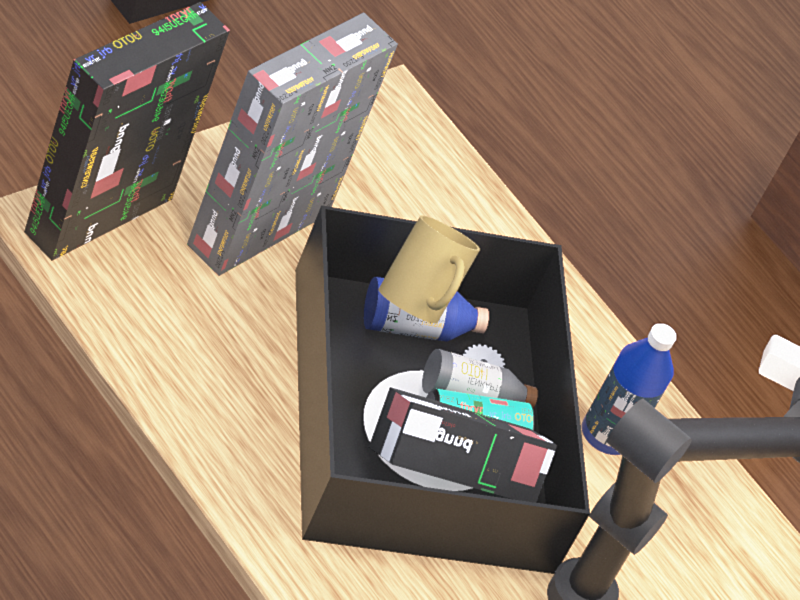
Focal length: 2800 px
What is the distance between the camera and the bottle at (x=630, y=385)? A rough figure will do. ~3.3 m
Give me the range from the camera to the box at (x=125, y=129). A rough figure will do. ~3.2 m
Guess how far pixel (x=449, y=254) is from the lens. A rough figure will do. ~3.2 m
Need depth of the mug at (x=428, y=269) from the camera. A rough figure will do. ~3.2 m
Estimate, in the real 3D scene, the distance from the bottle at (x=630, y=385) to the box at (x=125, y=129). A rough figure will do. ~0.7 m
From where this photo was taken, how far away is pixel (x=343, y=483)? A rough figure will do. ~3.1 m
